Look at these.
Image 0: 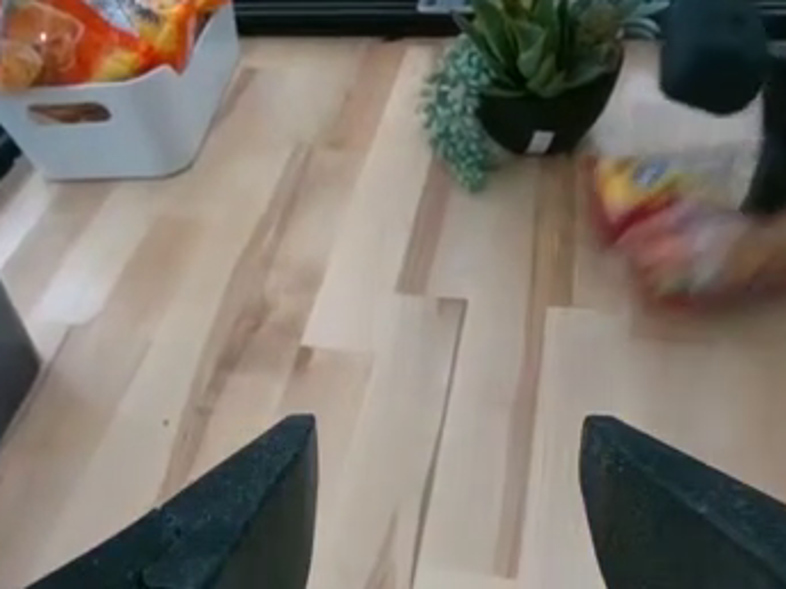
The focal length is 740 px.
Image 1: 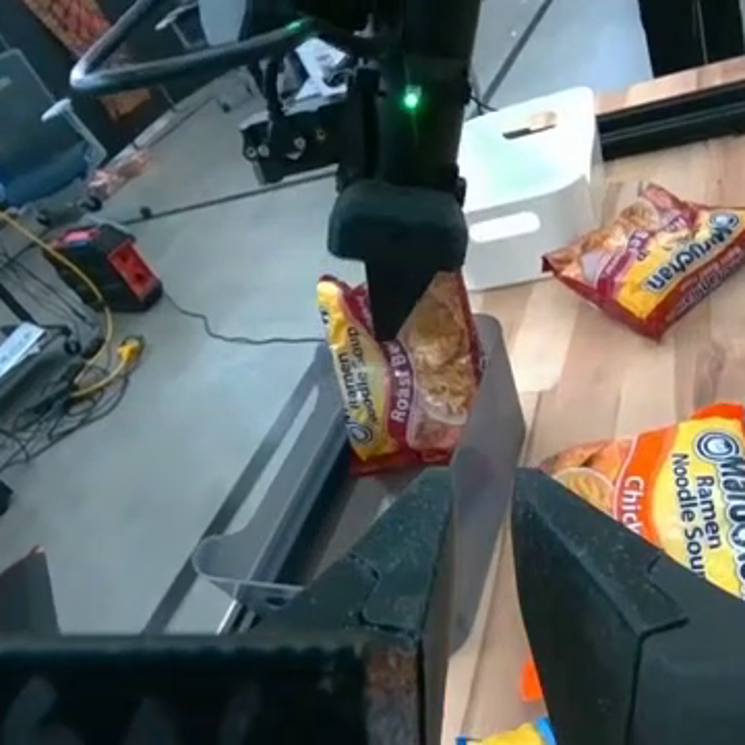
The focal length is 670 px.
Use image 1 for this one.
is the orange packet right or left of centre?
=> right
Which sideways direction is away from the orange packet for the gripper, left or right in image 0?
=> right
